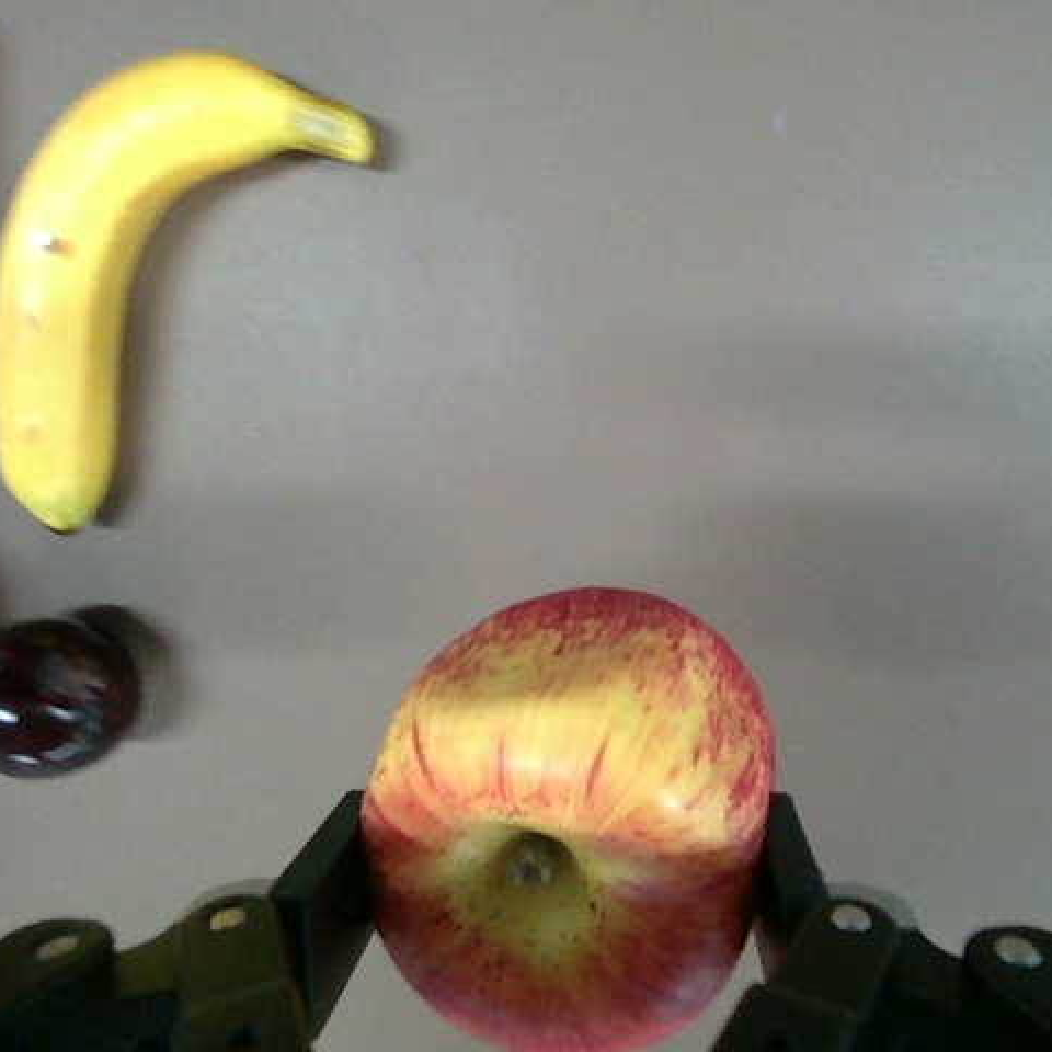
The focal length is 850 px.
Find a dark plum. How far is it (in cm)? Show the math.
Location: (44, 693)
Endpoints: (33, 620), (64, 773)
Size in pixels = sqrt((64 - 33)**2 + (773 - 620)**2) = 156 px
Real size ~ 5.8 cm
Depth = focal length * real size / size in pixels = 850 * 5.8 / 156 = 31.6 cm
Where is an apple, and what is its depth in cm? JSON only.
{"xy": [568, 812], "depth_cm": 11.8}
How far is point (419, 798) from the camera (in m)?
0.124
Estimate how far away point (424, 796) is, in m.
0.123
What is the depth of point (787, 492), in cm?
33.9
